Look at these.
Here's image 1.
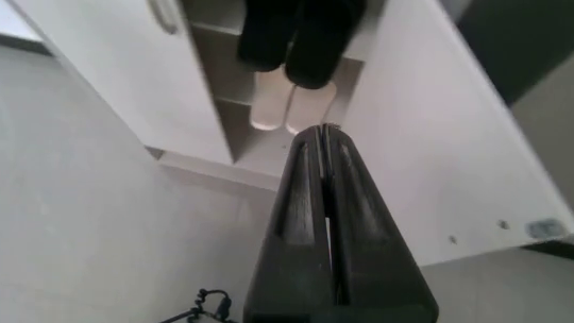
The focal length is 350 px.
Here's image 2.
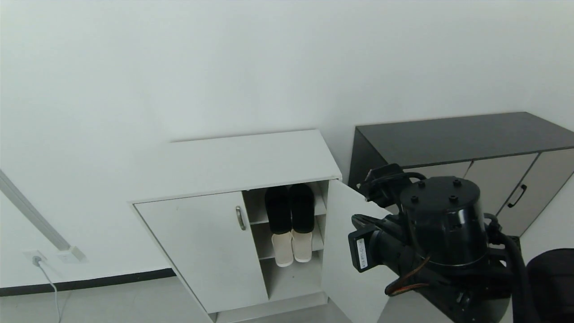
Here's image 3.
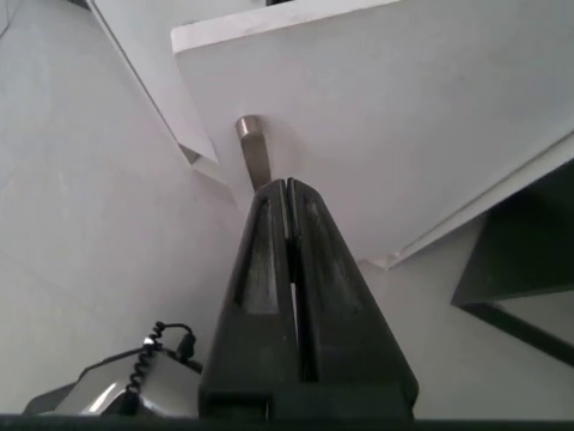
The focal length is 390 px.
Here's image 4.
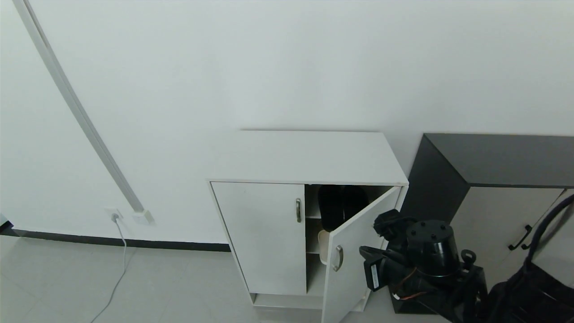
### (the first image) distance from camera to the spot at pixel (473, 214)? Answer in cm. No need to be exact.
34

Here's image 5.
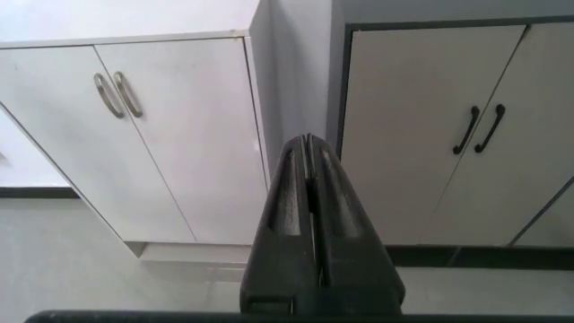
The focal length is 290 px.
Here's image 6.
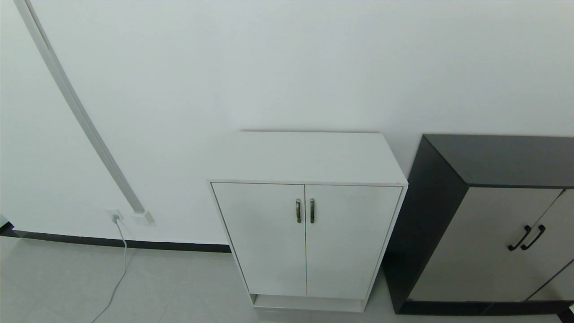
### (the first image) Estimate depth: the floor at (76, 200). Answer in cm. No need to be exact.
123

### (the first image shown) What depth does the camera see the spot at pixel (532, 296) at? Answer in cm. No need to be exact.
106

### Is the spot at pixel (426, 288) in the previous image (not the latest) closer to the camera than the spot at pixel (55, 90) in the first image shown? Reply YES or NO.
YES

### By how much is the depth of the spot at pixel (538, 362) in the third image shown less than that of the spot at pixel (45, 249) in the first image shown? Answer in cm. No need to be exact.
21

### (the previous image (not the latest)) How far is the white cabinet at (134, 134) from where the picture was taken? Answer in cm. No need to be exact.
69

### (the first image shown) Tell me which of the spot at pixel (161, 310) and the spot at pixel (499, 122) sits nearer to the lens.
spot at pixel (499, 122)

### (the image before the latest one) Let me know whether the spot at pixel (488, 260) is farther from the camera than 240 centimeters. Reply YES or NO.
NO

